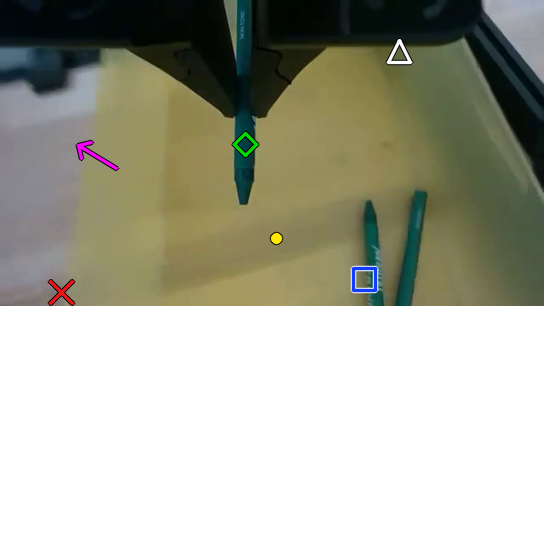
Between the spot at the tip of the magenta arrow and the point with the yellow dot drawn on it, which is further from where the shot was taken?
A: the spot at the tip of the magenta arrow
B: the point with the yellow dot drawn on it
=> A
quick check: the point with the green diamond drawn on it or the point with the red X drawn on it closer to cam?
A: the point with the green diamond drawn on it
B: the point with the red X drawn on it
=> A
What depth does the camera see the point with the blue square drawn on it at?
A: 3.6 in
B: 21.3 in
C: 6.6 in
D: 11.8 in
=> C
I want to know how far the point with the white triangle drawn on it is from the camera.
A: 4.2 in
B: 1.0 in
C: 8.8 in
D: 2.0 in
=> C
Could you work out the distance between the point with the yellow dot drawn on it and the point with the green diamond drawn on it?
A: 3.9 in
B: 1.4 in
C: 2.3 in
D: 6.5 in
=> A
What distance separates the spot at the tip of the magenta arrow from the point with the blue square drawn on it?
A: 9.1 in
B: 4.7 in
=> A
